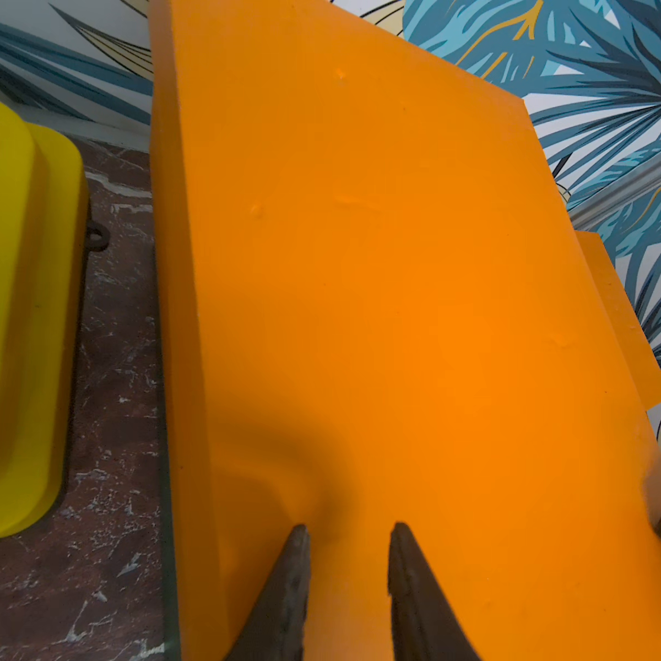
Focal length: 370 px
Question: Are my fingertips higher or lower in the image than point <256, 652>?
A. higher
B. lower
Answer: A. higher

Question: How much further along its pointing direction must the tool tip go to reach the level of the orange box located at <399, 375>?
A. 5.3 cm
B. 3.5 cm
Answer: A. 5.3 cm

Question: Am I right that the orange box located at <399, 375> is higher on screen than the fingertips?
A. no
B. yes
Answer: B. yes

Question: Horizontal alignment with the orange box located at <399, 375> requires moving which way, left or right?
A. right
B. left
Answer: A. right

